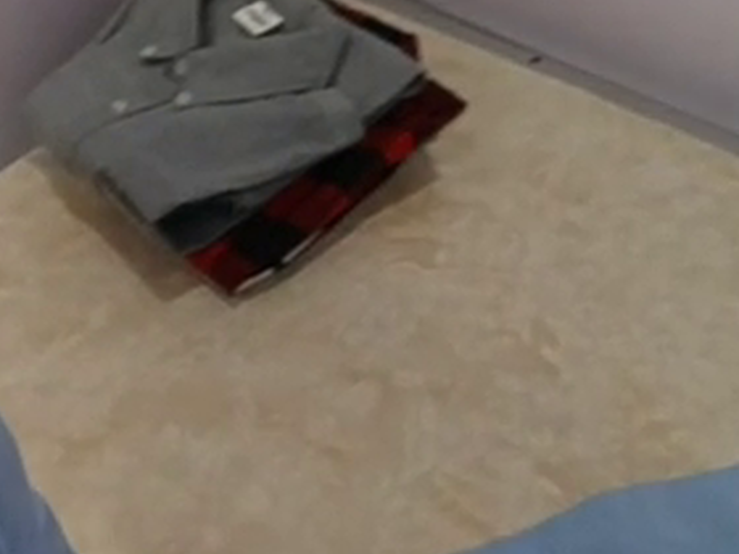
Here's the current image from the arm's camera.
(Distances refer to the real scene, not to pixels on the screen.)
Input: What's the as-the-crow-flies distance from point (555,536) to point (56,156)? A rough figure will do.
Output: 471mm.
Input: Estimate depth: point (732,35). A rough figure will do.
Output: 878mm.
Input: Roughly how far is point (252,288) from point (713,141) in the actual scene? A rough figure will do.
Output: 331mm.
